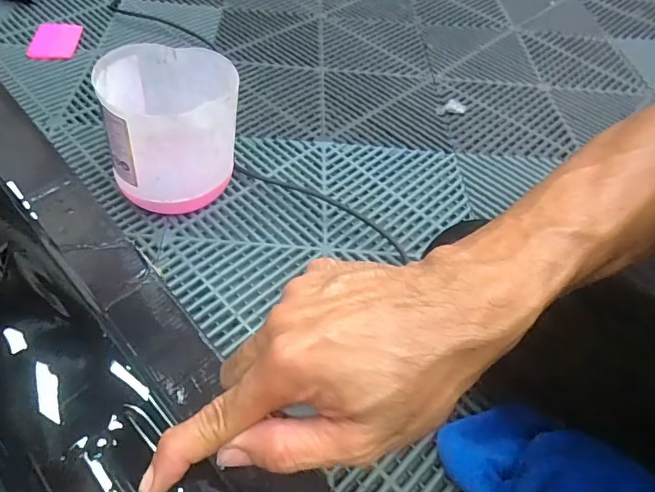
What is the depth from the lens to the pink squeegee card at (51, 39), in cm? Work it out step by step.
Edges: (30, 42), (80, 41)
True size parallel to the image plane ≈ 8.8 cm
Apparent size = √((80 - 30)² + (42 - 41)²) = 50 px
Focal length ≈ 500 px
Distance = focal length · true size / apparent size = 500 · 8.8 / 50 = 88.0 cm
